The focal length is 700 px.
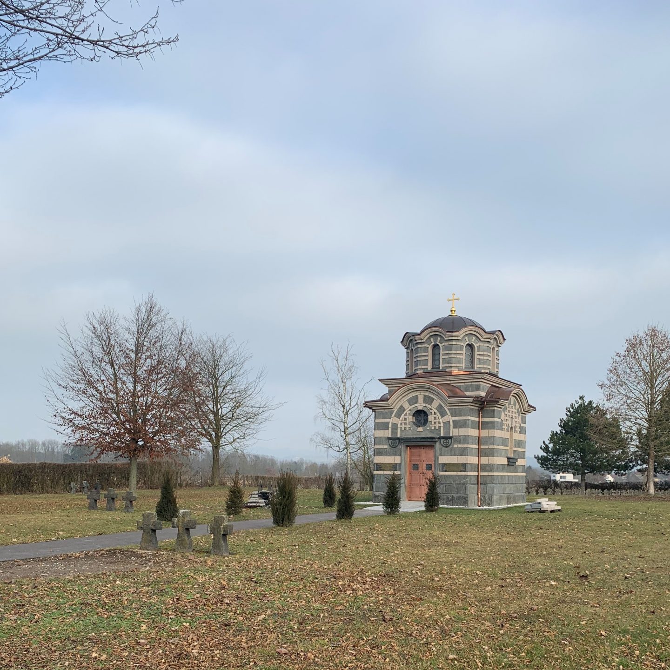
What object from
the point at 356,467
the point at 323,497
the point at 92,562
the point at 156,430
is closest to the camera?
the point at 92,562

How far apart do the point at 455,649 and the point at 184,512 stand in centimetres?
714

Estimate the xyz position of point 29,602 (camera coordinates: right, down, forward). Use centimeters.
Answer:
(-388, 339, 888)

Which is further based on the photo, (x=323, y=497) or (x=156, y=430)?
(x=156, y=430)

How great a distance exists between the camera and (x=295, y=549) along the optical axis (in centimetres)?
1457

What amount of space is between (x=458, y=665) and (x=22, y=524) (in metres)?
14.9

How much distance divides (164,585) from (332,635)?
10.4ft

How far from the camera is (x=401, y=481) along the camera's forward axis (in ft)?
95.5

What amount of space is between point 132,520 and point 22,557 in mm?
7447

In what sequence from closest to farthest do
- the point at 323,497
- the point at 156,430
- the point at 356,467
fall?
the point at 323,497 < the point at 156,430 < the point at 356,467

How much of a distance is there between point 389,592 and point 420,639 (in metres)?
2.32

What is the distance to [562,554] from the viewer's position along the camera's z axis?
1479 cm

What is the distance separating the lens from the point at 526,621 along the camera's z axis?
9.00m

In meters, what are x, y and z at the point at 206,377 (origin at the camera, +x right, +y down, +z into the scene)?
(-8.65, 2.83, 47.06)

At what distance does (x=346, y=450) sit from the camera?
45.3m

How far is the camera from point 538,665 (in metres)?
7.39

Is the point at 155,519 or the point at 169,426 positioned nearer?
the point at 155,519

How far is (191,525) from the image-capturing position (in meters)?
13.4

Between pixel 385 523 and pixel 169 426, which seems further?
pixel 169 426

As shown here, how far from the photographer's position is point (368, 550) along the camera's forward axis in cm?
1470

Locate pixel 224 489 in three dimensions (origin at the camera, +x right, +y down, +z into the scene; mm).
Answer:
(-6619, 9267, 41938)

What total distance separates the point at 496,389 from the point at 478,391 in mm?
771

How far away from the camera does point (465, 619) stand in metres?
8.99
